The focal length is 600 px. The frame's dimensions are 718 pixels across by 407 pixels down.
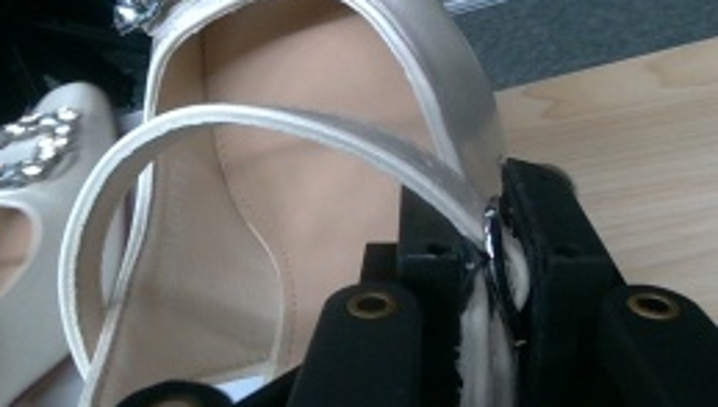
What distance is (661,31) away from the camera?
998 mm

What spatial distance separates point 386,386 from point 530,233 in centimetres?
3.6

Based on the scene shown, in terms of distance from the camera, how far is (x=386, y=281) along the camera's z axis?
87mm

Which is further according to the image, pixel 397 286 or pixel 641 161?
pixel 641 161

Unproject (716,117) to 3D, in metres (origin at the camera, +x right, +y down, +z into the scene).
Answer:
(0.206, -0.049, 0.327)

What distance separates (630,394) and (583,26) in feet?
3.754

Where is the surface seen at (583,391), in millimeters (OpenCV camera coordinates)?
(30, 25, 78)

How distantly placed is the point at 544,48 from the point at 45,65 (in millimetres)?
1098

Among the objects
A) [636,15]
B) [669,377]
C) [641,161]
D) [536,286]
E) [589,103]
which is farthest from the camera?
[636,15]

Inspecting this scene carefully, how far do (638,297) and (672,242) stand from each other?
0.280m

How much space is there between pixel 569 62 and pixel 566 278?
1.085 metres

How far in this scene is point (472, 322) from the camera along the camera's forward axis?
0.083 metres

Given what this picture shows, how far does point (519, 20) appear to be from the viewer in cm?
115.2

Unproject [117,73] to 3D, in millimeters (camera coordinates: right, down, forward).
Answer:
(-593, -325, 1549)

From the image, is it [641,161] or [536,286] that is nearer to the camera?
[536,286]

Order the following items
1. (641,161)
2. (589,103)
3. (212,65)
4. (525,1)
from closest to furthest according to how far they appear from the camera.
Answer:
(212,65)
(641,161)
(589,103)
(525,1)

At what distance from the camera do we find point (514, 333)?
8.4 centimetres

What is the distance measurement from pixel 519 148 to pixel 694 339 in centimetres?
32.8

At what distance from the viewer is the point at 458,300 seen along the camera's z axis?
0.083 metres

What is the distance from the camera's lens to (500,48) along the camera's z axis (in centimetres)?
115.2

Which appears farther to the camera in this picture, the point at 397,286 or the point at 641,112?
the point at 641,112

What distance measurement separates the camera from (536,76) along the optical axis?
42.81 inches

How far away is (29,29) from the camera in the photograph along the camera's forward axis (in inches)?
53.66
